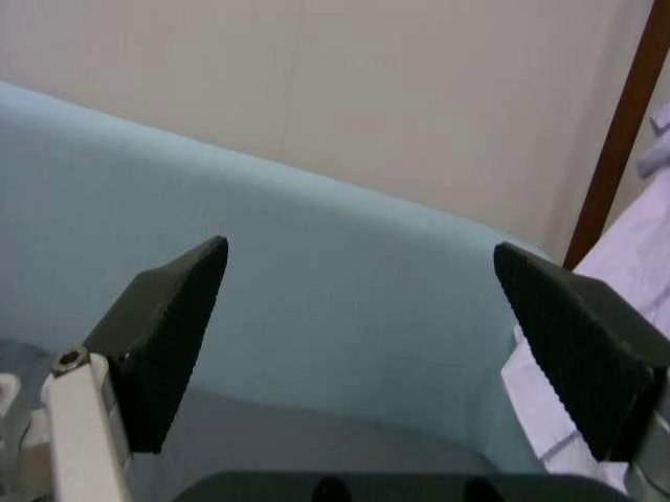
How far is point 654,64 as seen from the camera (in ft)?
2.27

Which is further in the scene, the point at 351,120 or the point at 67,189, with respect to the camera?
the point at 351,120

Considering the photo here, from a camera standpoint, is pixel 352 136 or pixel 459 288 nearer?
pixel 459 288

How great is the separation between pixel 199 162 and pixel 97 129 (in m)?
0.10

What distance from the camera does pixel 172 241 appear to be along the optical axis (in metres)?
0.36

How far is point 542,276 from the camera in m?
0.10

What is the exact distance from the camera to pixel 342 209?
0.37 meters

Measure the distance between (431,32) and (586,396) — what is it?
800 mm

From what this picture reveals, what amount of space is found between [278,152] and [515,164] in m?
0.59

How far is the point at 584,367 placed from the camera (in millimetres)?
86

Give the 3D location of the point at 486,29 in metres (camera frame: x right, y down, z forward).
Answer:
(0.353, -0.380, 0.765)

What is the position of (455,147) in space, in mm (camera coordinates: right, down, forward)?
(305, -192, 826)

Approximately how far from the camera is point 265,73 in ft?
2.49

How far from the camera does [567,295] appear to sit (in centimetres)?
9.1

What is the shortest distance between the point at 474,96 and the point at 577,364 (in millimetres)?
821

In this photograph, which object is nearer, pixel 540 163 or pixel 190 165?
pixel 190 165

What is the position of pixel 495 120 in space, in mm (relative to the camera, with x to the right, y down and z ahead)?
(399, -239, 816)

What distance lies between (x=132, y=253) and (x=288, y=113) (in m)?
0.50

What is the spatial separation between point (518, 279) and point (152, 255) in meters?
0.35

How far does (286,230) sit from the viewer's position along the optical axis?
0.37 meters

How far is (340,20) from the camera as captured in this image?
742 mm
